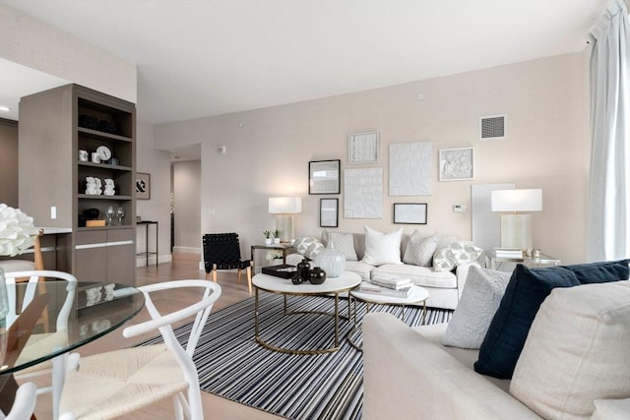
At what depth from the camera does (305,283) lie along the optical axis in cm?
264

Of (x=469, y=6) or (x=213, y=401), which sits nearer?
(x=213, y=401)

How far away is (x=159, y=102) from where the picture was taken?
5.08 metres

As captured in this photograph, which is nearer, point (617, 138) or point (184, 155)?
point (617, 138)

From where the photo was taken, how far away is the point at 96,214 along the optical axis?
3.61m

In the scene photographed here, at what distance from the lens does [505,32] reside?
122 inches

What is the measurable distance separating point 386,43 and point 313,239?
2627 millimetres

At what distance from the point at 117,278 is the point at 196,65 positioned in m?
2.70

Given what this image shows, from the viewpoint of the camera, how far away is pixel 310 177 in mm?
4949

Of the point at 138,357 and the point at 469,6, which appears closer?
the point at 138,357

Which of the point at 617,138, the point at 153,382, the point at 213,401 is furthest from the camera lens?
the point at 617,138

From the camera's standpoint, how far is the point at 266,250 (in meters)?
5.30

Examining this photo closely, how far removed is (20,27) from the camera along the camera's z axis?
2.72 m

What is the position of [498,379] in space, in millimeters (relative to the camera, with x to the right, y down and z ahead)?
(602, 555, 1009)

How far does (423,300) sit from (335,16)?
262 centimetres

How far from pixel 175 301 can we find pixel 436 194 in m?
3.62

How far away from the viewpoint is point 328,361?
2.31m

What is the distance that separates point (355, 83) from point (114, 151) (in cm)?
333

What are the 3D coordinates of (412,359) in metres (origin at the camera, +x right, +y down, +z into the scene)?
(0.33, 0.51, 1.04)

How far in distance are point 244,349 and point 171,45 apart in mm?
3142

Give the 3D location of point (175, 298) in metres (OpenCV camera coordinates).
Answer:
(-1.75, 1.12, 3.88)

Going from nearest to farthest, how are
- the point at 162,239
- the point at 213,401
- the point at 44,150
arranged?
the point at 213,401
the point at 44,150
the point at 162,239

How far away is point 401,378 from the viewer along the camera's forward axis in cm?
110
